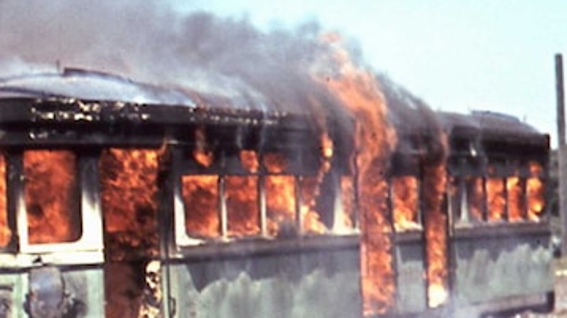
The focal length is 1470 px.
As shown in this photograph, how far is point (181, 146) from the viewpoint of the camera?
1467 cm

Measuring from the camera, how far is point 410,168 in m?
19.5

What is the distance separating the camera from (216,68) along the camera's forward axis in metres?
17.6

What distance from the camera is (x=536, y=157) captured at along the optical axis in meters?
24.2

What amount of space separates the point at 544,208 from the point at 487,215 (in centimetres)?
303

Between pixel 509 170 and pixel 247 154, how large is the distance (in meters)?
8.15

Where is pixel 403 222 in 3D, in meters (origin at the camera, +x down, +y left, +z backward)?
(0.81, -1.52, -19.19)

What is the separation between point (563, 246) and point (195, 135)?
36309 millimetres

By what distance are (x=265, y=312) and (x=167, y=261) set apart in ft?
6.08

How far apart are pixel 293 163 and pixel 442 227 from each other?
13.9ft

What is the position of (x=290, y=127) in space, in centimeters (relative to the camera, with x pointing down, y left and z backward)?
(-35, -8, -1645)

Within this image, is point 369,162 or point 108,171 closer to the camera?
point 108,171

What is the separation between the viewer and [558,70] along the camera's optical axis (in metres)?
47.3

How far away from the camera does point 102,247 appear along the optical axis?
1381cm

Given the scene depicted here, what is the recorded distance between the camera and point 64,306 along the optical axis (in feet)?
44.3

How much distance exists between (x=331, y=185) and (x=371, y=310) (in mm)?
2060

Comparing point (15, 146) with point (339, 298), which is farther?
point (339, 298)

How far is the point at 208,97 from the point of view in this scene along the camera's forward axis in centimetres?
1544

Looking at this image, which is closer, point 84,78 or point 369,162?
point 84,78

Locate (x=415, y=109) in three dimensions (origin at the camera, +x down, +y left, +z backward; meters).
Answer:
(-0.64, -1.72, -19.55)

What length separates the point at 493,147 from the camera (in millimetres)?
22185
